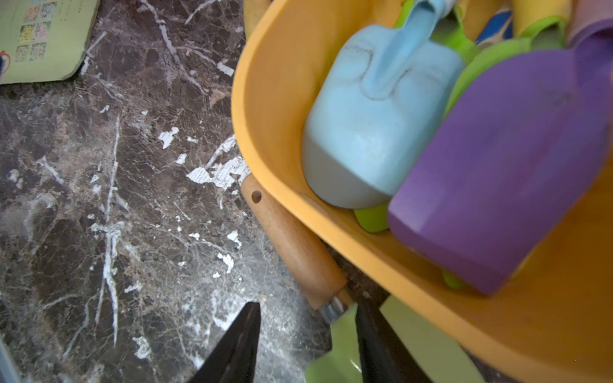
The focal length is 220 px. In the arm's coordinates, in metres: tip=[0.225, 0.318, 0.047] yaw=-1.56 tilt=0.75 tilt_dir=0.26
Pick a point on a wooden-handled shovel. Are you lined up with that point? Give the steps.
Wooden-handled shovel: pixel (291, 244)
Going straight down, the gripper lands at: (310, 308)
Gap right in the image ≈ -0.009 m
Gap up in the image ≈ 0.028 m
Image right, in the arm's axes = (cos(yaw), sin(yaw)) = (cos(-1.56), sin(-1.56)) = (0.011, -1.000)
Image up, in the arm's axes = (-sin(yaw), cos(yaw)) = (1.000, 0.011)
Move = gap right × image right + gap up × image up = -0.009 × (0.011, -1.000) + 0.028 × (1.000, 0.011) = (0.028, 0.009) m
Target = tip + move = (0.225, 0.318) + (0.028, 0.009) = (0.253, 0.327) m
Length of the move = √(0.028² + 0.009²) = 0.029 m
Lined up (within 0.02 m)? 0.029 ≥ 0.02, so no
